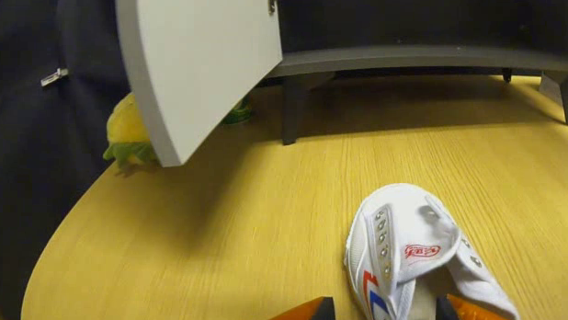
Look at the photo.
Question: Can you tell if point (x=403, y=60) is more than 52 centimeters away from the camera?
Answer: no

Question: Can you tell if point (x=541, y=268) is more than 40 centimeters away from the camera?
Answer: no

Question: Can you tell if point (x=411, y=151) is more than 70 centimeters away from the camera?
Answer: no

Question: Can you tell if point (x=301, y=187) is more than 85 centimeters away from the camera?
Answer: no

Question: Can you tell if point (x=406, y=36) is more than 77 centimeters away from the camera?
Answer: no

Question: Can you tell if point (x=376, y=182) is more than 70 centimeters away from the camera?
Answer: no

